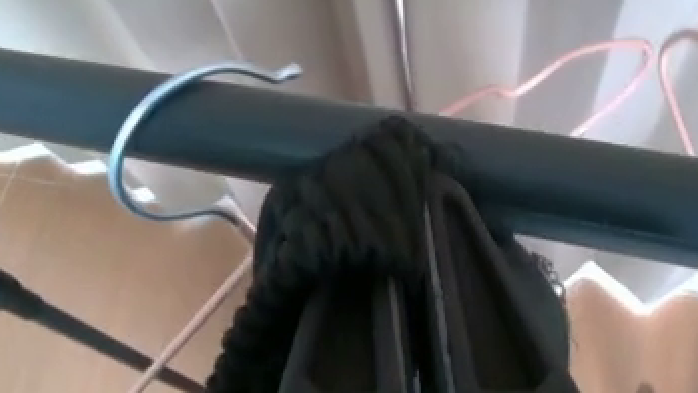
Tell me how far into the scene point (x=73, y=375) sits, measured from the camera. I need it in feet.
4.6 ft
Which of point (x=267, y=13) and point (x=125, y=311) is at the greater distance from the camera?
point (x=125, y=311)
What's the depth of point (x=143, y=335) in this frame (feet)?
4.7 ft
